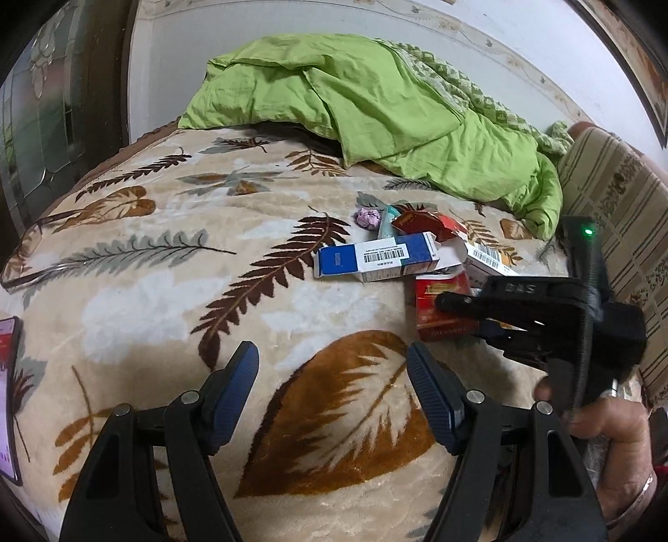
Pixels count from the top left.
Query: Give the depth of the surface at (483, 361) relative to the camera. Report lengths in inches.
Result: 8.2
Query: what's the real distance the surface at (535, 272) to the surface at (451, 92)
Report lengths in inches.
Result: 19.4
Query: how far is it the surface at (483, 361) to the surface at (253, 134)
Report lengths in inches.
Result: 23.3
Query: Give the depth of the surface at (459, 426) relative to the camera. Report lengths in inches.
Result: 2.5
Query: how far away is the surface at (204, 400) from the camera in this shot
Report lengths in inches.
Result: 2.9
